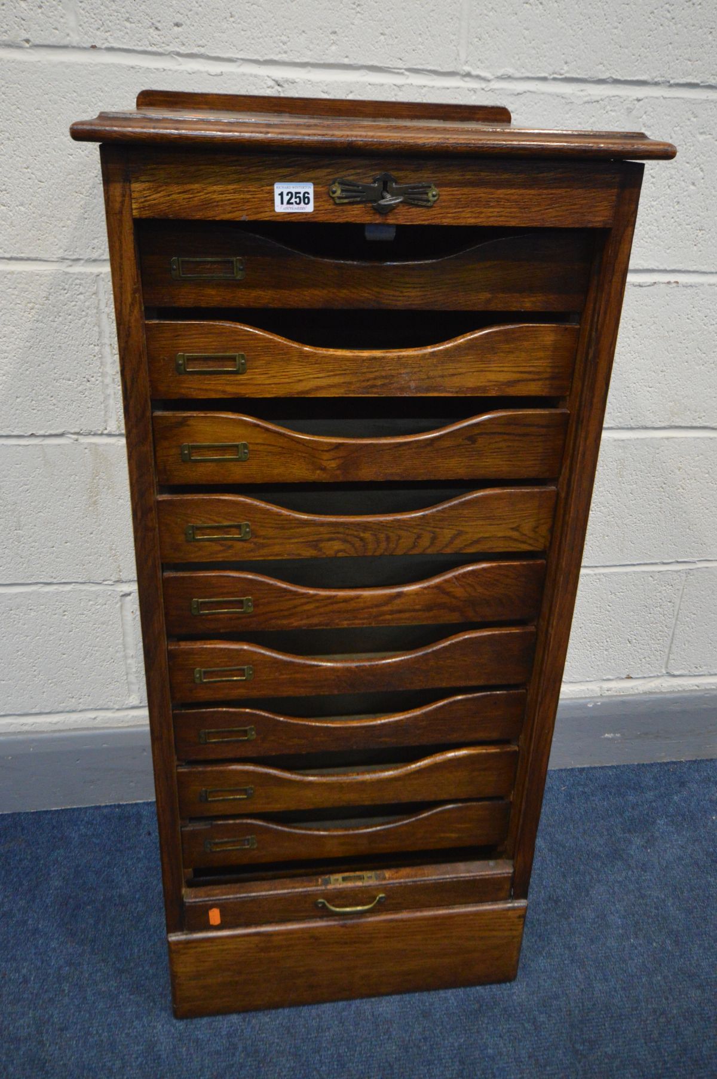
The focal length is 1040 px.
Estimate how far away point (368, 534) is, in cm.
113.5
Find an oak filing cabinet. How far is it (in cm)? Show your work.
Position in the image: (356, 518)
Edges: (336, 997), (369, 104)
Apparent size = sqrt((369 - 336)^2 + (997 - 104)^2) = 894 px
Physical size ≈ 97.6 cm
Depth = focal length * physical size / apparent size = 1040 * 97.6 / 894 = 113.5 cm
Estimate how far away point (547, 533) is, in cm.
117.0
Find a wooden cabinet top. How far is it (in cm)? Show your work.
Position in the image: (351, 128)
Edges: (74, 124), (674, 150)
Apparent size = sqrt((674 - 74)^2 + (150 - 124)^2) = 601 px
Physical size ≈ 56.4 cm
Depth = focal length * physical size / apparent size = 1040 * 56.4 / 601 = 97.6 cm
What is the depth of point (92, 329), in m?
1.408
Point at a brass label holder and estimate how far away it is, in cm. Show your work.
Position in the image: (215, 356)
Edges: (175, 363), (246, 363)
Apparent size = 246 - 175 = 71 px
Physical size ≈ 7.1 cm
Depth = focal length * physical size / apparent size = 1040 * 7.1 / 71 = 104.0 cm
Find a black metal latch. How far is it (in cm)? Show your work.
Position in the image: (383, 193)
Edges: (329, 191), (437, 194)
Apparent size = sqrt((437 - 329)^2 + (194 - 191)^2) = 108 px
Physical size ≈ 10.2 cm
Depth = focal length * physical size / apparent size = 1040 * 10.2 / 108 = 98.2 cm
